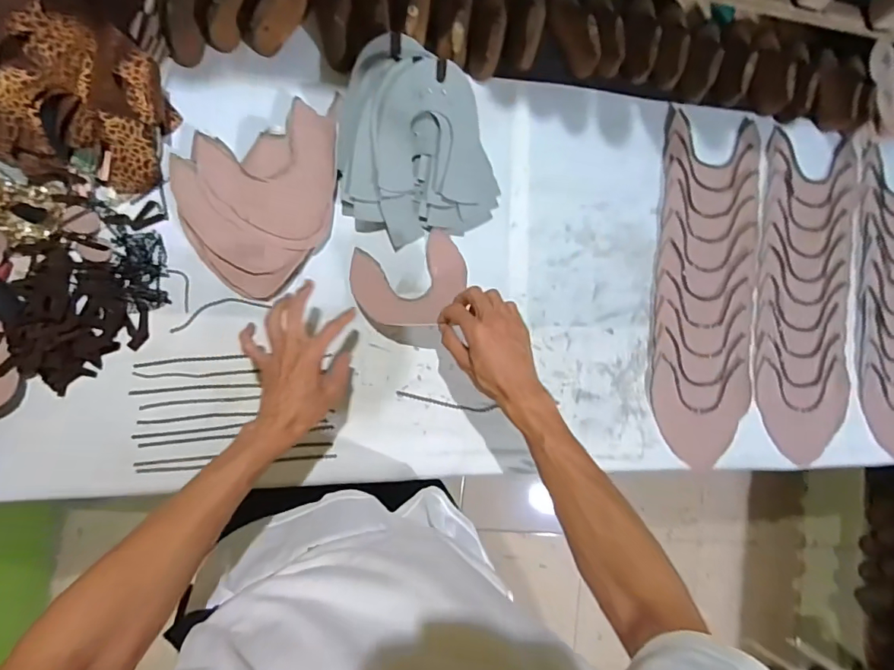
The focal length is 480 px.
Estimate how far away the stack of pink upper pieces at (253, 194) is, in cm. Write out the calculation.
Opposite edges: (293, 101), (292, 278)
Actual span: about 23.1 cm
Span in pixels = sqrt((293 - 292)^2 + (278 - 101)^2) = 177 px
Depth = focal length * actual span / span in pixels = 480 * 23.1 / 177 = 62.6 cm
